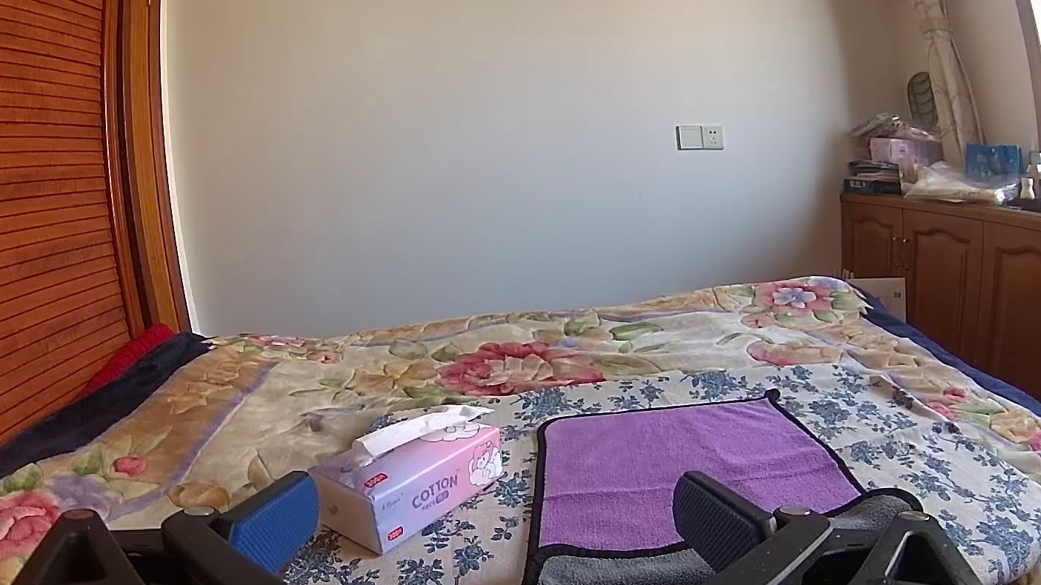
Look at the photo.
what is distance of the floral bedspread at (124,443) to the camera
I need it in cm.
Close to 58.5 cm.
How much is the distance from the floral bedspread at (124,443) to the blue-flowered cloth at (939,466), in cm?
Roughly 92.4 cm in a straight line.
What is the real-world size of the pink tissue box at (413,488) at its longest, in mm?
About 164 mm, I think.
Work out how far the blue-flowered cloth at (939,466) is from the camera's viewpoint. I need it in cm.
Maybe 39.3 cm.
